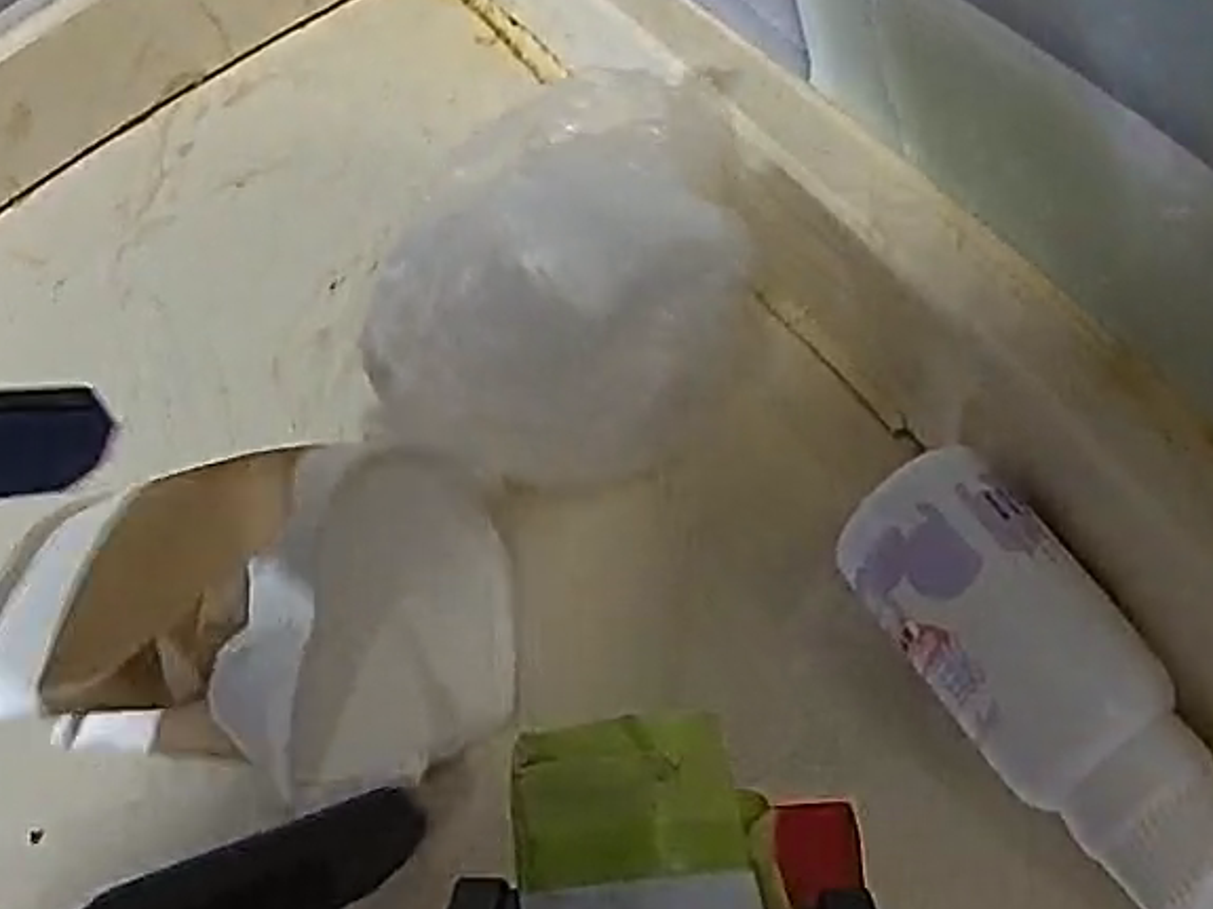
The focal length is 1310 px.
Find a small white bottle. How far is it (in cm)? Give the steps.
Pixel: (944, 551)
Edges: (1001, 775), (1151, 651)
Apparent span = √((1151 − 1001)² + (775 − 651)²) = 195 px
Actual span ≈ 2.1 cm
Distance from the camera = focal length × actual span ÷ apparent span = 1310 × 2.1 ÷ 195 = 14.1 cm
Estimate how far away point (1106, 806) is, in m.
0.13
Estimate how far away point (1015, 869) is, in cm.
13.9
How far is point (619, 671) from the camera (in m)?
0.16
